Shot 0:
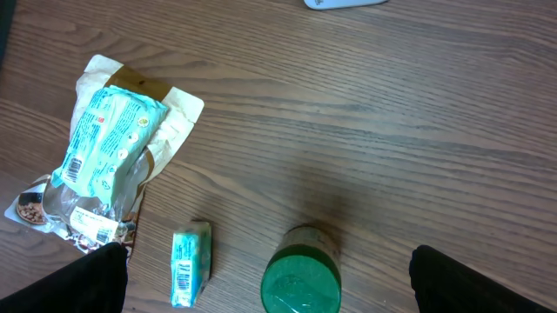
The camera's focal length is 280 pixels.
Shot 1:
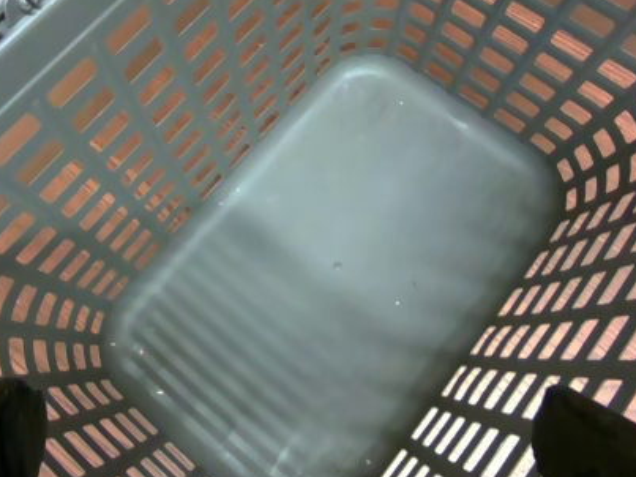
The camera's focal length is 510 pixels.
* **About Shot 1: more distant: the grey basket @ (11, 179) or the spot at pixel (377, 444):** the spot at pixel (377, 444)
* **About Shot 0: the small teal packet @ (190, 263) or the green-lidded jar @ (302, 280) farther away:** the small teal packet
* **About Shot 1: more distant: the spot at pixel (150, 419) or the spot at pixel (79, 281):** the spot at pixel (150, 419)
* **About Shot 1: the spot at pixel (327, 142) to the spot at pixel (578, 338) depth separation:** 5.7 inches
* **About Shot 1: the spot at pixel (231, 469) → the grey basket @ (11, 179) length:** 9.3 inches
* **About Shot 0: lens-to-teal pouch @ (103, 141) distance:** 11.4 inches
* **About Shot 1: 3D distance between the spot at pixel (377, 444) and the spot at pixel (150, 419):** 6.1 inches
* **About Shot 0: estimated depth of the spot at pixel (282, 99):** 12.1 inches
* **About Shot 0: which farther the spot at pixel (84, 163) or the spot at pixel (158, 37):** the spot at pixel (158, 37)
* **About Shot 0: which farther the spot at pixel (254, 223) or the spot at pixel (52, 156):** the spot at pixel (52, 156)
